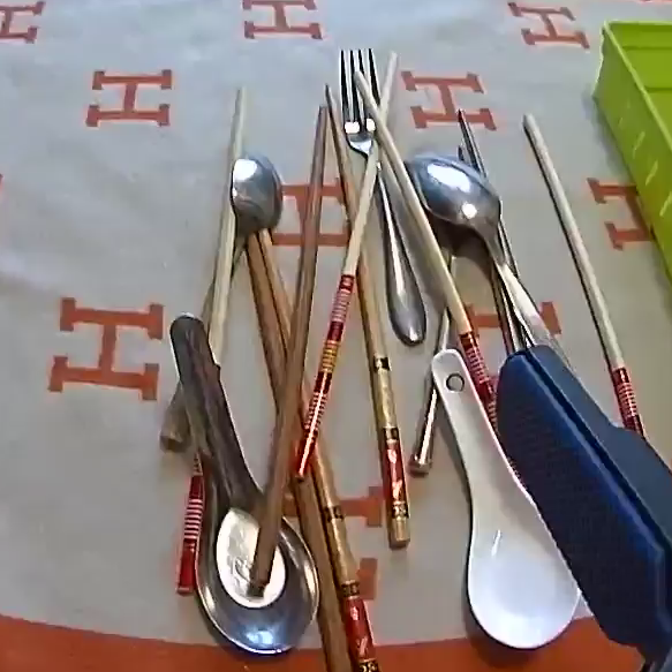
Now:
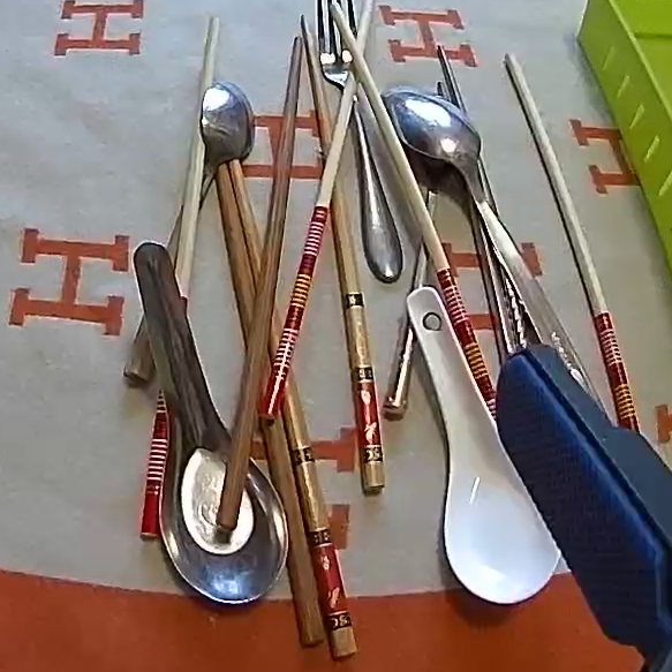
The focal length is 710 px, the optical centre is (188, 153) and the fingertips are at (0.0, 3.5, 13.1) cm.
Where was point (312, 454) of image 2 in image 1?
[341, 511]
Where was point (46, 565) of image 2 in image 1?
[86, 619]
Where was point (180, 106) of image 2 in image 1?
[210, 177]
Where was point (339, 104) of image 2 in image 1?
[363, 171]
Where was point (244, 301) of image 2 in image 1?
[275, 366]
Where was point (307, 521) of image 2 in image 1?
[336, 575]
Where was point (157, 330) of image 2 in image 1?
[192, 395]
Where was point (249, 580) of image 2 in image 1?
[281, 631]
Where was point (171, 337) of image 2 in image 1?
[205, 402]
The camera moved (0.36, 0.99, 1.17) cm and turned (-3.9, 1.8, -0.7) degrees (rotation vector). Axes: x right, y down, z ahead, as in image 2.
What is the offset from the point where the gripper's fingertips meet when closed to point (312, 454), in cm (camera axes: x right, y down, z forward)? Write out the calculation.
In image 1: (341, 511)
Lens distortion: too large to triangulate
Estimated depth ≈ 23.5 cm
Right of the camera ≈ 4.4 cm
Down from the camera ≈ 10.8 cm
From the fingertips = (right, down, depth) - fingertips = (4.4, 10.8, 23.5) - (0.0, 3.5, 13.1) = (4.4, 7.3, 10.4) cm
Between the fingers? no
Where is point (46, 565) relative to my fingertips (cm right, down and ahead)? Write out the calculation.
In image 1: (86, 619)
Lens distortion: too large to triangulate
Estimated depth ≈ 21.3 cm
Right of the camera ≈ -4.9 cm
Down from the camera ≈ 14.3 cm
From the fingertips = (right, down, depth) - fingertips = (-4.9, 14.3, 21.3) - (0.0, 3.5, 13.1) = (-4.9, 10.8, 8.2) cm
Between the fingers? no
